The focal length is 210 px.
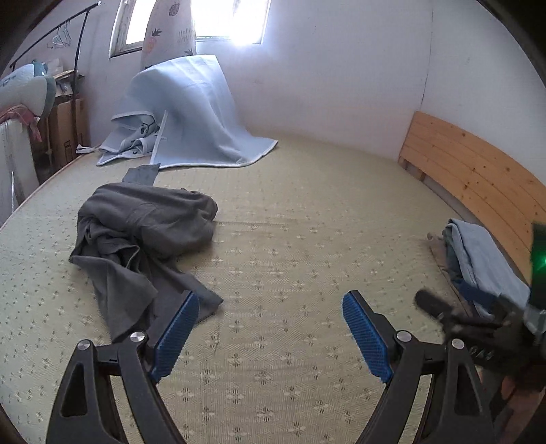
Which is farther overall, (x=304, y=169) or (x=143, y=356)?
(x=304, y=169)

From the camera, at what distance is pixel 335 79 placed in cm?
96.3

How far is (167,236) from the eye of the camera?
29.2 cm

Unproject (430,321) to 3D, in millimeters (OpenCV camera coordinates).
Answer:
(304, 162, 288)

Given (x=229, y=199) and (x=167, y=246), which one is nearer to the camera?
(x=167, y=246)

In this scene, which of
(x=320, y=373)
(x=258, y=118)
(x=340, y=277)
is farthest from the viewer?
(x=258, y=118)

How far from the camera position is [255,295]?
0.298 meters

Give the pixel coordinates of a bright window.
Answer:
(229, 21)

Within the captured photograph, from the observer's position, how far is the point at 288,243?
402 millimetres

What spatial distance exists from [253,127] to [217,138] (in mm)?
537

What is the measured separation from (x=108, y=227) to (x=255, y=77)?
111.8cm

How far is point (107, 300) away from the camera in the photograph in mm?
193

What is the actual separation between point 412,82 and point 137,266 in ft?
5.855

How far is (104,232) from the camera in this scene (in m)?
0.257

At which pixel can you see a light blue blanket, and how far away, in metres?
[190,112], 0.656 metres

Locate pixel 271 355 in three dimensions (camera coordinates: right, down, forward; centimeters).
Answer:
(0.2, 14.9, 23.1)

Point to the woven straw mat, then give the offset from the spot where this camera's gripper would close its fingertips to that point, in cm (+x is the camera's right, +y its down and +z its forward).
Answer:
(289, 246), offset (3.9, -1.4, 26.4)

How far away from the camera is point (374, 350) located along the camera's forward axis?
2.78 inches

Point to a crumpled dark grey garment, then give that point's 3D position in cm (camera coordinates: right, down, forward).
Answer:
(136, 236), at (-20.0, 0.1, 27.3)

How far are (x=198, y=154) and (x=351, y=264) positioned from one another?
59.3cm

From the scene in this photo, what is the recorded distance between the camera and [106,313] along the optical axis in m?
0.202

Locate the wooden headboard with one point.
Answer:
(478,178)
